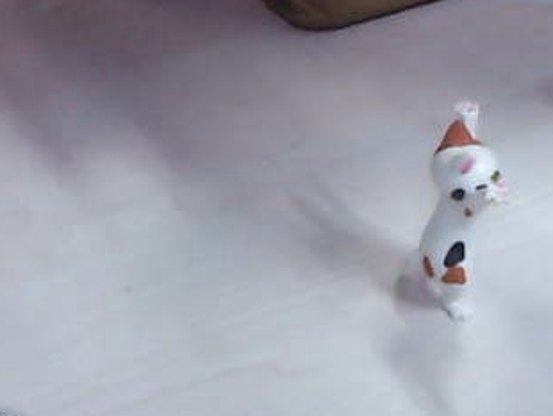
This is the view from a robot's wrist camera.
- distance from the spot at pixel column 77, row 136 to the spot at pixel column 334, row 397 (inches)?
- Roughly 5.8 in.
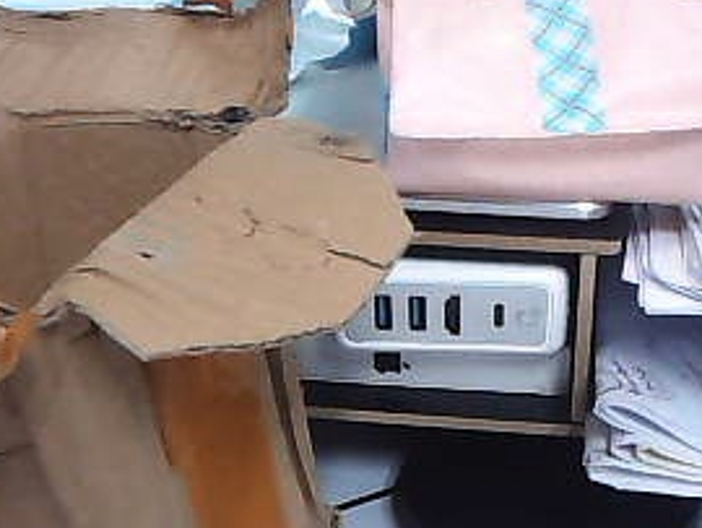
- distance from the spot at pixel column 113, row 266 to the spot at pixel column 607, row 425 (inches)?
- Roughly 6.8 in.
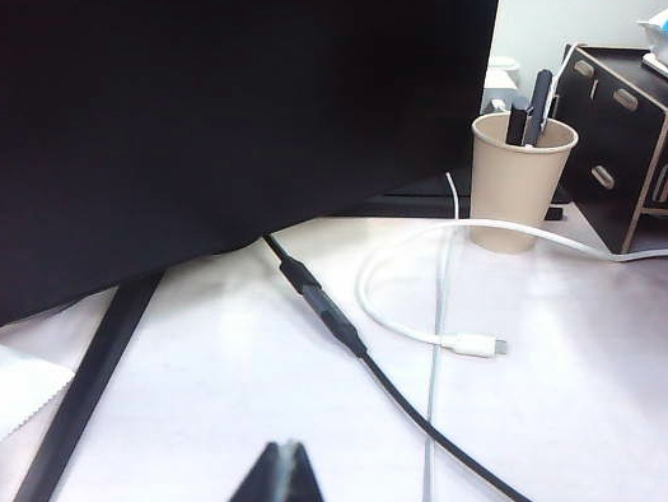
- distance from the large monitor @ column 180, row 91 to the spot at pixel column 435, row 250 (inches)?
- Roughly 9.4 in.
